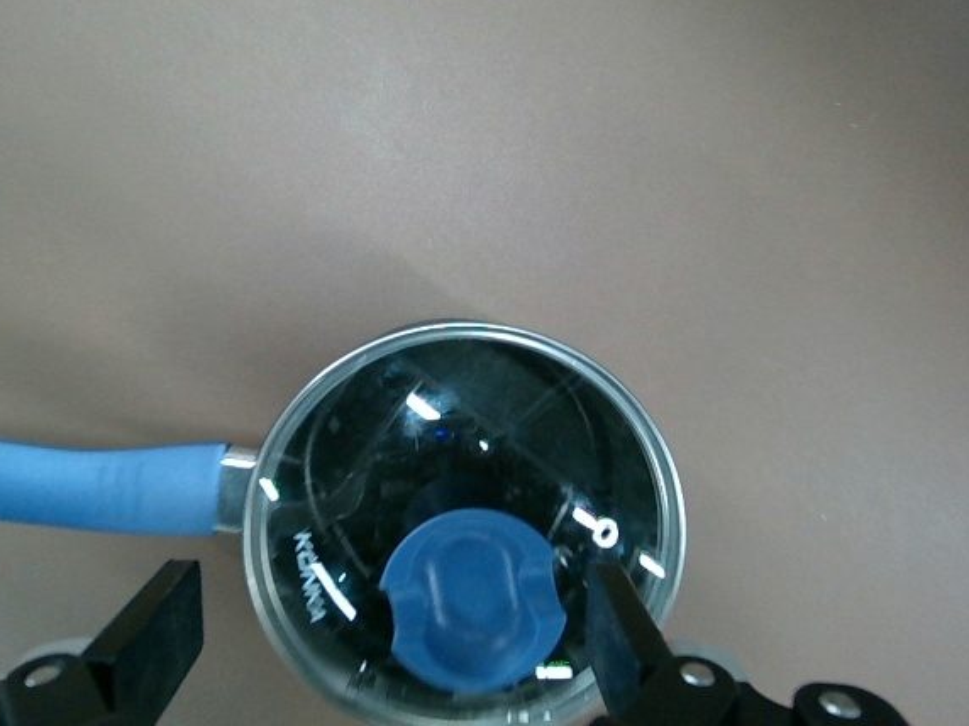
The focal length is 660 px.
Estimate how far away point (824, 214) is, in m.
0.330
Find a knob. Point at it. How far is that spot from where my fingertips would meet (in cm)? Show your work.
Where the fingertips would meet: pixel (397, 575), depth ≈ 16.4 cm
Knob: pixel (465, 598), depth ≈ 21.0 cm
Forward = object depth - fingertip depth = 21.0 - 16.4 = 4.6 cm
Right of the fingertips ≈ 1.9 cm
Down from the fingertips ≈ 2.5 cm
Straight-line distance = sqrt(forward^2 + right^2 + down^2) = sqrt(4.6^2 + 1.9^2 + 2.5^2) = 5.6 cm
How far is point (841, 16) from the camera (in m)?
0.318
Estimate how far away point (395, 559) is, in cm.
20.8
